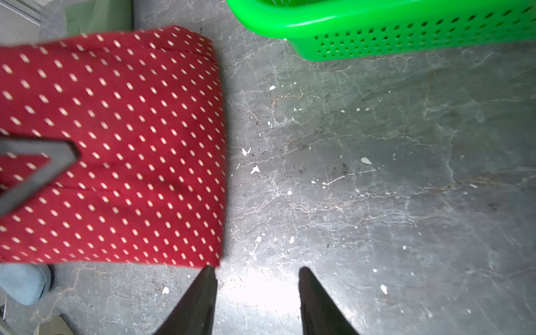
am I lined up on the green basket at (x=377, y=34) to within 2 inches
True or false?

False.

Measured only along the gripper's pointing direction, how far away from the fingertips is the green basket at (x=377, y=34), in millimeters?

The green basket at (x=377, y=34) is 94 millimeters ahead.

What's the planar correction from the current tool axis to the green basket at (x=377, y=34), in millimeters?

It's 82 millimeters to the right and 107 millimeters up in the gripper's frame.

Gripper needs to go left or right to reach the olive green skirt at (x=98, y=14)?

Looks like left.

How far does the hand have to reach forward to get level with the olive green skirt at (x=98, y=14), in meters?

Roughly 0.296 meters.

